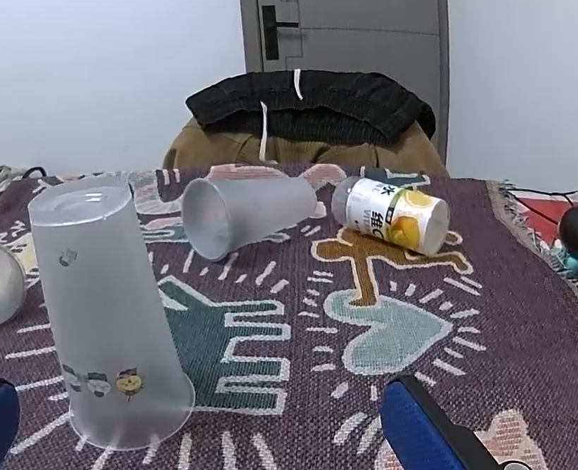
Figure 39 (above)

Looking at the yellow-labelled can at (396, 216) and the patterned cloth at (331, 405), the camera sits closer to the patterned cloth.
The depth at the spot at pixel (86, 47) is 65.1 inches.
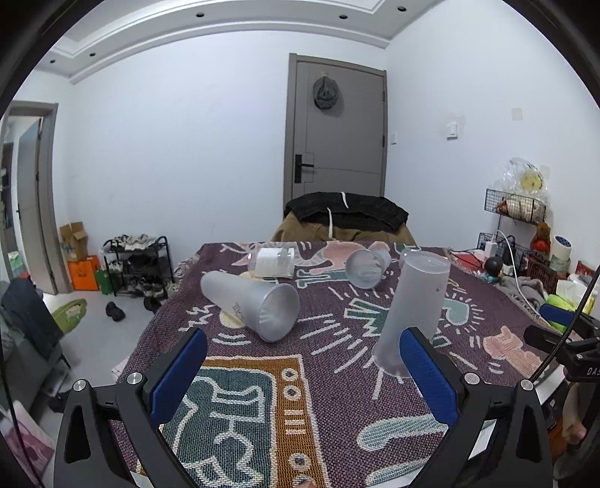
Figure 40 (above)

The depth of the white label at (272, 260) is 19.6 inches.
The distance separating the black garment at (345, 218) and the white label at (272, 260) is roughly 19.2 inches.
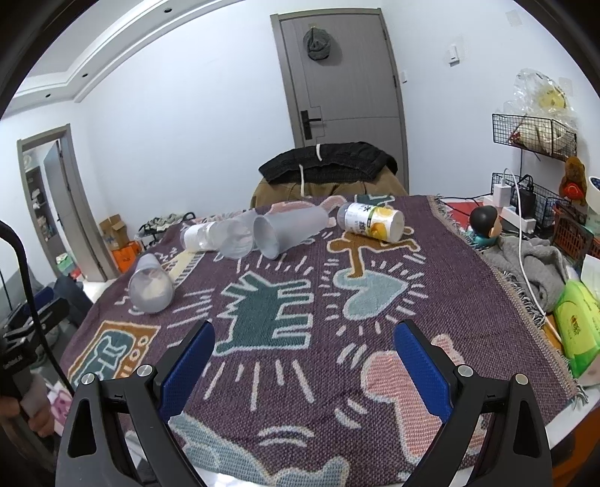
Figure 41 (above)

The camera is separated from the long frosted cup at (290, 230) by 16.7 inches.
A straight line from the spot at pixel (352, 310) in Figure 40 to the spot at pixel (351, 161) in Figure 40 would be 66.5 inches long.
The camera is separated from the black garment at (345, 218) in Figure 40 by 35.1 inches.
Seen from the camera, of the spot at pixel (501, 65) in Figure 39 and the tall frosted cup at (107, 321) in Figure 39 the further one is the spot at pixel (501, 65) in Figure 39.
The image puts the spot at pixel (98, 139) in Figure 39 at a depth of 72.3 inches.
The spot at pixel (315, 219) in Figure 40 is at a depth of 34.9 inches.
